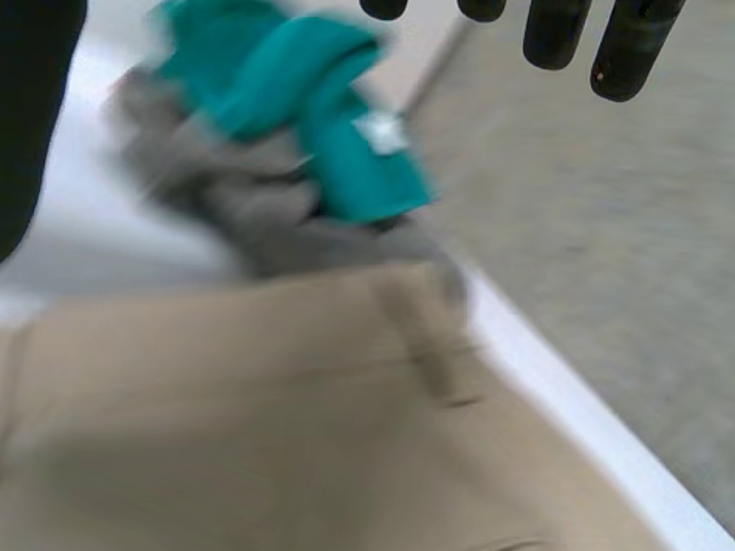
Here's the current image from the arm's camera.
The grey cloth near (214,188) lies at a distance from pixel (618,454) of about 16.2 inches.
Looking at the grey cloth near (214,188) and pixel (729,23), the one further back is pixel (729,23).
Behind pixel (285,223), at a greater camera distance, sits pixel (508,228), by 13.5 inches.
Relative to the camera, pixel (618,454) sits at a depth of 21.4 inches.
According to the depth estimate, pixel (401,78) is 34.5 inches from the camera.
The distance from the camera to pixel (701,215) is 23.8 inches.
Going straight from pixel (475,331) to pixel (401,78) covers 17.7 inches.
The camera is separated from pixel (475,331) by 23.3 inches.
